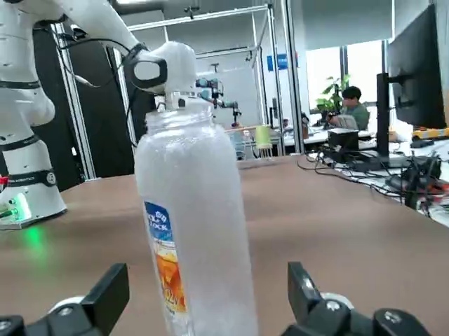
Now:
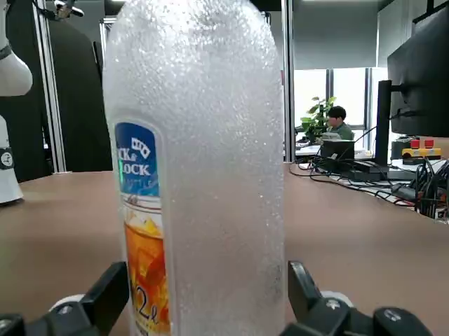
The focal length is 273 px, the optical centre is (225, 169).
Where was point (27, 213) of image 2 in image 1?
[74, 222]
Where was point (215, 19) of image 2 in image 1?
[192, 149]
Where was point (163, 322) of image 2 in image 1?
[182, 305]
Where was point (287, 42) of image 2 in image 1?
[289, 35]
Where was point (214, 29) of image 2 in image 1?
[192, 155]
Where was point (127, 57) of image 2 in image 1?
[149, 172]
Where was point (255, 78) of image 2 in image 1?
[218, 175]
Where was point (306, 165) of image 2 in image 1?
[315, 155]
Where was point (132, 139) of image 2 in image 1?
[156, 212]
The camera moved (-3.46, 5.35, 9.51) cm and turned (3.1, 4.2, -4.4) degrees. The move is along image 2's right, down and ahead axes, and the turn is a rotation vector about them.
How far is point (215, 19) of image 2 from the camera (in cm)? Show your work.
Same point in image 1: (192, 149)
Lens distortion: small
Corrected for the turn = (192, 149) rotated by (-3.1, -4.2, 4.4) degrees = (173, 160)
Shift in y = 160 - 19 = 141 px
Pixels from centre = 160 - 169 = -9 px
Depth = (focal length · move down - pixels from centre · move ahead) / shift = (273 · 5.35 - (-9) · 9.51) / 141 = (1460.55 - (-85.59)) / 141 = 1546.14 / 141 = 11.0 cm
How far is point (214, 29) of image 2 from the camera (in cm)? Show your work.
Same point in image 1: (192, 155)
Lens distortion: small
Corrected for the turn = (192, 155) rotated by (-3.1, -4.2, 4.4) degrees = (172, 166)
Shift in y = 166 - 29 = 137 px
Pixels from centre = 166 - 169 = -3 px
Depth = (focal length · move down - pixels from centre · move ahead) / shift = (273 · 5.35 - (-3) · 9.51) / 137 = (1460.55 - (-28.53)) / 137 = 1489.08 / 137 = 10.9 cm
